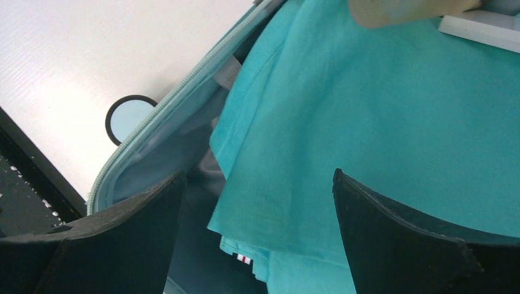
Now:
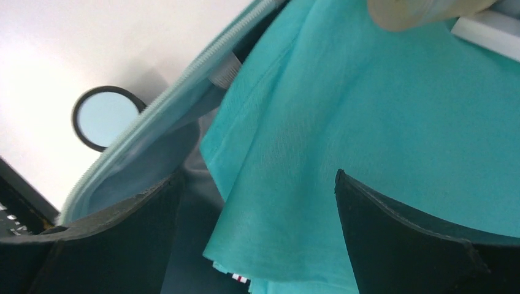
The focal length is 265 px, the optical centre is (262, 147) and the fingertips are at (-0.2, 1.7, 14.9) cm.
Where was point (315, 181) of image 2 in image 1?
[309, 164]
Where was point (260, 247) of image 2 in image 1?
[255, 217]
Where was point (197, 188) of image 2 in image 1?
[210, 187]
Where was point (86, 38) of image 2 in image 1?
[121, 58]
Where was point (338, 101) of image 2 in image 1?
[326, 92]
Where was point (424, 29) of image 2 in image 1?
[408, 27]
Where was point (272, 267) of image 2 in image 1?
[267, 236]
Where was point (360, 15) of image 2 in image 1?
[342, 16]
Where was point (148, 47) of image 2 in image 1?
[170, 64]
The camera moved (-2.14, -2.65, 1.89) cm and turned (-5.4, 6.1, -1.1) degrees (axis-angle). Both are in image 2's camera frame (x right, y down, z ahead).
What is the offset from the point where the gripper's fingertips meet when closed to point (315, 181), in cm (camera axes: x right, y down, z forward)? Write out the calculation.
Same point in image 1: (309, 164)
Lens distortion: small
Corrected for the turn = (309, 164) rotated by (5.4, -6.1, 1.1) degrees = (280, 140)
Parallax in y = 140 - 181 = -41 px
Pixels from centre = 140 - 147 = -7 px
Depth = (focal length × move down - pixels from centre × move ahead) / parallax = (265 × (-2.65) - (-7) × 1.89) / (-41) = (-702.25 - (-13.23)) / (-41) = -689.02 / (-41) = 16.8 cm
Right of the camera = (x - centre x) × depth / focal length = (315 - 262) × 16.8 / 265 = 3.4 cm
Down from the camera = (y - centre y) × depth / focal length = (181 - 147) × 16.8 / 265 = 2.2 cm
Offset = (right, down, depth) - fingertips = (3.4, 2.2, 16.8) - (-0.2, 1.7, 14.9) = (3.6, 0.5, 1.9) cm
Between the fingers? maybe
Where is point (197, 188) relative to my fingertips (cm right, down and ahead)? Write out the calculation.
Same point in image 1: (210, 187)
Lens distortion: small
Corrected for the turn = (210, 187) rotated by (5.4, -6.1, 1.1) degrees = (180, 161)
Parallax in y = 161 - 188 = -27 px
Pixels from centre = 161 - 147 = 14 px
Depth = (focal length × move down - pixels from centre × move ahead) / parallax = (265 × (-2.65) - 14 × 1.89) / (-27) = (-702.25 - 26.46) / (-27) = -728.71 / (-27) = 27.0 cm
Right of the camera = (x - centre x) × depth / focal length = (197 - 262) × 27.0 / 265 = -6.6 cm
Down from the camera = (y - centre y) × depth / focal length = (188 - 147) × 27.0 / 265 = 4.2 cm
Offset = (right, down, depth) - fingertips = (-6.6, 4.2, 27.0) - (-0.2, 1.7, 14.9) = (-6.4, 2.5, 12.1) cm
Between the fingers? no
